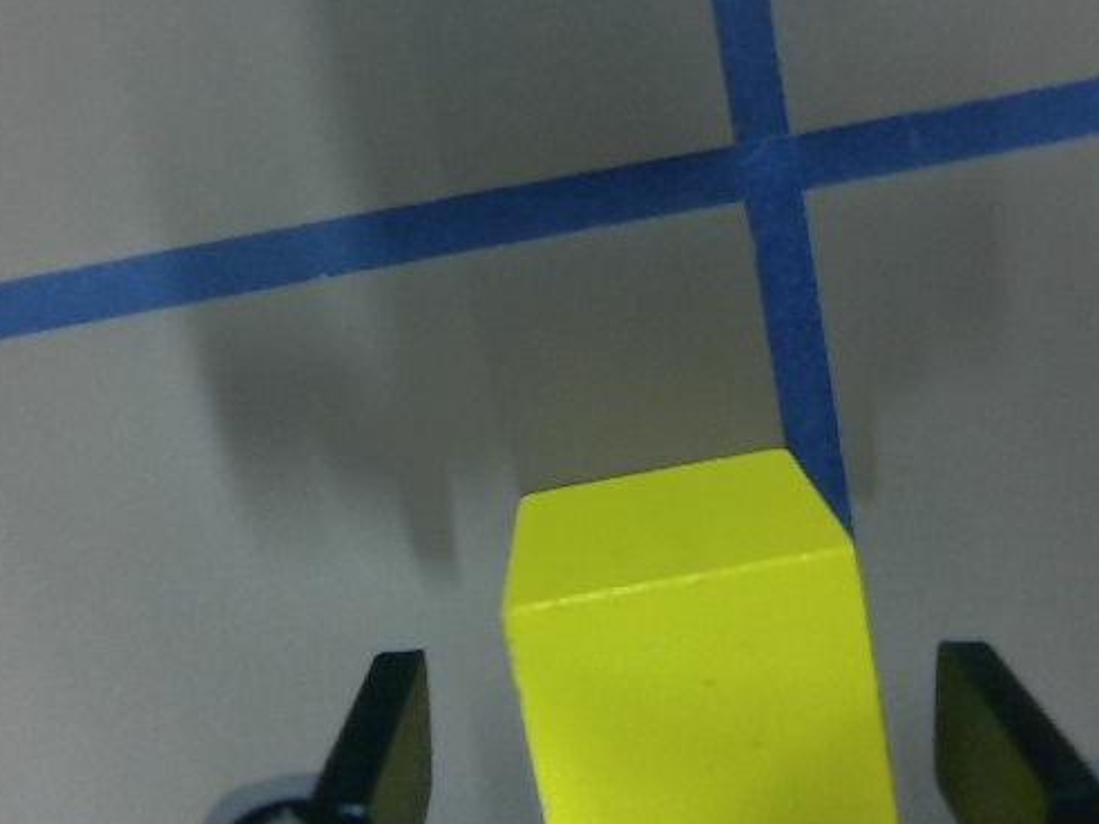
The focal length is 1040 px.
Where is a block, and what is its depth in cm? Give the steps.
Location: (689, 630)
Opposite edges: (521, 699), (869, 643)
Size in pixels = √((869 − 521)² + (699 − 643)²) = 352 px
Physical size ≈ 4.9 cm
Depth = focal length × physical size ÷ size in pixels = 1040 × 4.9 ÷ 352 = 14.5 cm
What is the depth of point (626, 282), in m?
0.185
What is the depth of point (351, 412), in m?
0.188
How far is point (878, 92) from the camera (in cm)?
18.0
